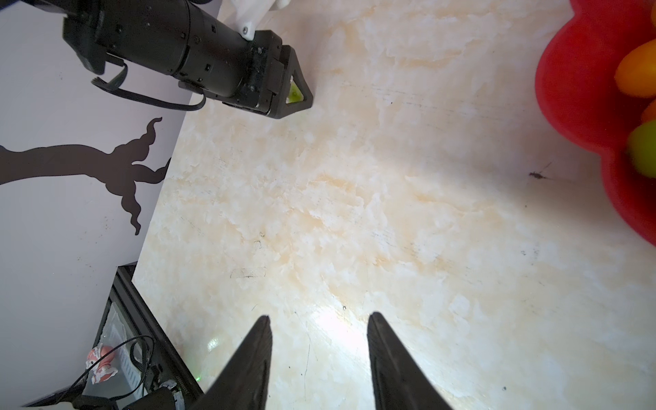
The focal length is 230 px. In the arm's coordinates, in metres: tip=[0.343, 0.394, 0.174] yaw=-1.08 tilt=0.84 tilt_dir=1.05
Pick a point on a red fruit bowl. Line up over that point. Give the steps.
Red fruit bowl: pixel (586, 108)
Spot straight below the gripper: (398, 280)
Gap right in the picture ~ 0.139 m
Gap up in the picture ~ 0.113 m
Picture right, in the arm's axes = (cos(yaw), sin(yaw)) = (cos(-1.08), sin(-1.08)) = (0.471, -0.882)
Picture up, in the arm's axes = (-sin(yaw), cos(yaw)) = (0.882, 0.471)
Move = gap right * picture right + gap up * picture up = 0.139 * (0.471, -0.882) + 0.113 * (0.882, 0.471) = (0.165, -0.069) m
Target = tip + move = (0.343, 0.394) + (0.165, -0.069) = (0.508, 0.325) m
Distance to move = sqrt(0.165**2 + (-0.069)**2) = 0.179 m
Already lined up (within 0.02 m)? 0.179 >= 0.02, so no
